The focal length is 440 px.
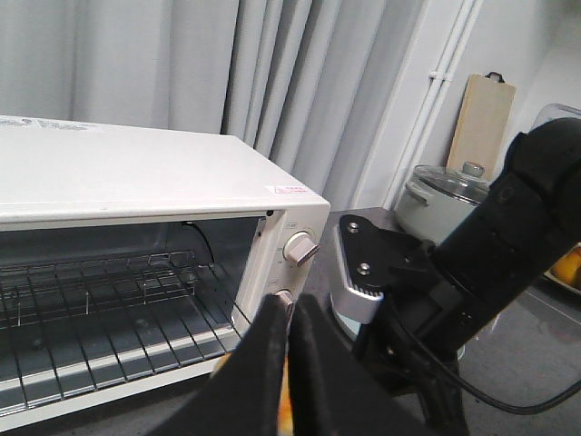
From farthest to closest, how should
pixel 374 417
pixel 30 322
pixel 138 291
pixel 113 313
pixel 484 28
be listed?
pixel 484 28 → pixel 138 291 → pixel 113 313 → pixel 30 322 → pixel 374 417

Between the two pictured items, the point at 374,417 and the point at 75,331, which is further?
the point at 75,331

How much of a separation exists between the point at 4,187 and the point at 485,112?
1.131 meters

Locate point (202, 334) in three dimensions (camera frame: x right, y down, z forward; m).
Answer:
(-0.097, 0.150, 0.490)

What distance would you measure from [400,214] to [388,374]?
0.722 meters

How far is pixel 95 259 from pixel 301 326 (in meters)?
0.541

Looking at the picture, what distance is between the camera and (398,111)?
101.8 centimetres

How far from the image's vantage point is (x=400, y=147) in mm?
1083

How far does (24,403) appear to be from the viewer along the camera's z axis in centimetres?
35.5

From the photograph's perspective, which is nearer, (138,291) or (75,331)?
(75,331)

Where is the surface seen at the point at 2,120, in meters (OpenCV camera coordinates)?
(-0.282, -0.076, 0.438)

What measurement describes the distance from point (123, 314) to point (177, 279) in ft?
0.316

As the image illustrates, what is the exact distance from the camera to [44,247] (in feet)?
1.787

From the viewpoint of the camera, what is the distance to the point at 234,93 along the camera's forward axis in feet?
2.099

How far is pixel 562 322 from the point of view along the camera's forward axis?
769 millimetres

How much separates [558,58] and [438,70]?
483mm

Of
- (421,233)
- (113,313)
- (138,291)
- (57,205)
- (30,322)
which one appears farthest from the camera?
(421,233)

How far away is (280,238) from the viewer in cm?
44.8

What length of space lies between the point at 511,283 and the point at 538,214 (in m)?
0.047

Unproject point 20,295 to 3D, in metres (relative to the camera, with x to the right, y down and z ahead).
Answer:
(-0.287, 0.104, 0.476)

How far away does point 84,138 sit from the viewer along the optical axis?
1.505 feet

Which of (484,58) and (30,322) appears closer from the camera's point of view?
(30,322)

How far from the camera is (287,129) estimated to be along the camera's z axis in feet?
2.637
